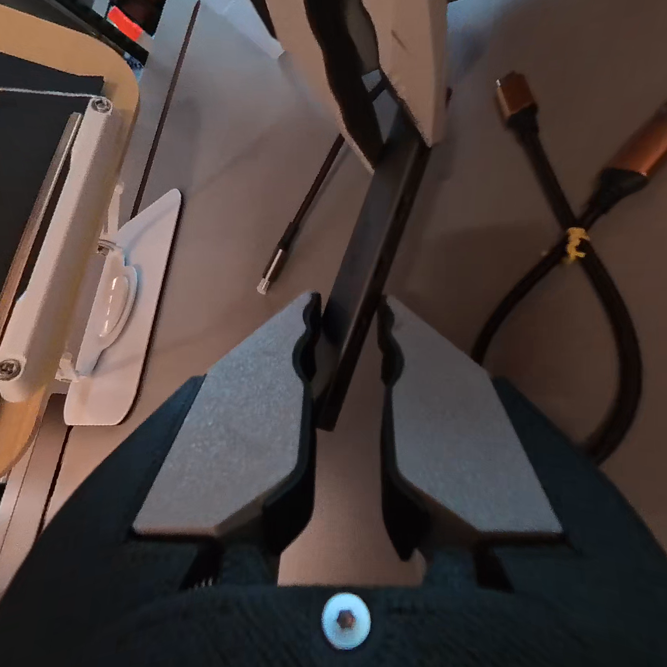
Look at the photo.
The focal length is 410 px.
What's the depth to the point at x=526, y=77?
16.7 centimeters
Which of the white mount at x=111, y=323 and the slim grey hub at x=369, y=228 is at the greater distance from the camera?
The white mount
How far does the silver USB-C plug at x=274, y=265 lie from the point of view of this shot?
24.5 centimeters
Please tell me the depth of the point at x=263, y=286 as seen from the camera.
24.9 centimeters
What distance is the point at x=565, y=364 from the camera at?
12.6 centimeters
